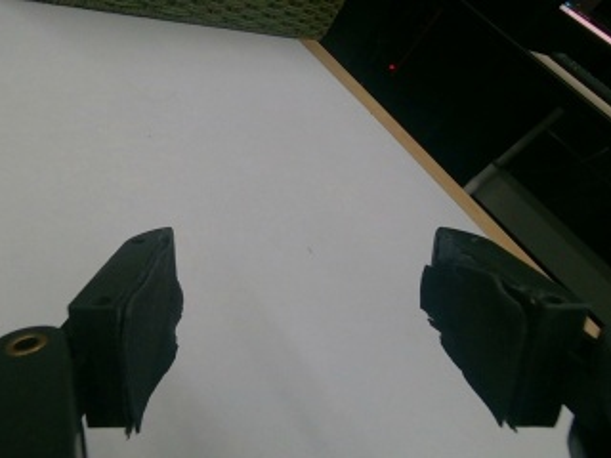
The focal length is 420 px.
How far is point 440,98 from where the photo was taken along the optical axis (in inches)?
69.21

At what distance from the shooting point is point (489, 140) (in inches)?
64.04

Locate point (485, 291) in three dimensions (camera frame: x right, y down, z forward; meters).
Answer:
(0.034, 0.012, 0.081)

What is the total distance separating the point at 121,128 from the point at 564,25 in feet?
5.05

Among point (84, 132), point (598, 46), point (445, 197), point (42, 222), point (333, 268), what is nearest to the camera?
point (42, 222)

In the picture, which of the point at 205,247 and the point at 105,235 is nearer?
the point at 105,235

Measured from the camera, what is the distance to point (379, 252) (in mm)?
306

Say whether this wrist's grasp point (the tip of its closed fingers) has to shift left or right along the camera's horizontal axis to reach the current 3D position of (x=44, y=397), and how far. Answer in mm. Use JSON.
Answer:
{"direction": "left", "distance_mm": 32}

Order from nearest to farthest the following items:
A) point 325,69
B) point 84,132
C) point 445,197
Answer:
point 84,132, point 445,197, point 325,69

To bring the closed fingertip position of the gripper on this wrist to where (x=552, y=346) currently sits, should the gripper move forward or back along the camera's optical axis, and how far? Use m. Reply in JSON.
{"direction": "back", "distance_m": 0.042}

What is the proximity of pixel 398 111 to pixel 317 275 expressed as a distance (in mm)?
1776

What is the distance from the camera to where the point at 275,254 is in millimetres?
246

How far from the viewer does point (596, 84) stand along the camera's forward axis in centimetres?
125.2

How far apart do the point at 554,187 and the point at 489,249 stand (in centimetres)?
169.9

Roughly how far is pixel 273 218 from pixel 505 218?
161.4cm

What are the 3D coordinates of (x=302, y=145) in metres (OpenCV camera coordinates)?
(-0.003, -0.069, 0.344)

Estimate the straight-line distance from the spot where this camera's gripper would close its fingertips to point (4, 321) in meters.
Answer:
0.12

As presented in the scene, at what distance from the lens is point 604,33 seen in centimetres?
131.7

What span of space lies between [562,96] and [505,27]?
0.55m

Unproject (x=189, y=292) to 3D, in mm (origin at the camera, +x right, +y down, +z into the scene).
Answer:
(-56, 31, 196)

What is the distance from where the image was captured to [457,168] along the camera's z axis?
67.68 inches

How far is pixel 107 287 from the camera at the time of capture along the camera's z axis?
0.225ft

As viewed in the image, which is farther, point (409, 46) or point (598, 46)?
point (409, 46)

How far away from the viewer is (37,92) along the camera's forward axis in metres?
0.22

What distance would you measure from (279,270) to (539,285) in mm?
174

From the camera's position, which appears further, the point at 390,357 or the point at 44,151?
the point at 390,357

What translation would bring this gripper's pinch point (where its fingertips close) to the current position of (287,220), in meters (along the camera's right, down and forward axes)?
(-0.011, -0.012, 0.159)
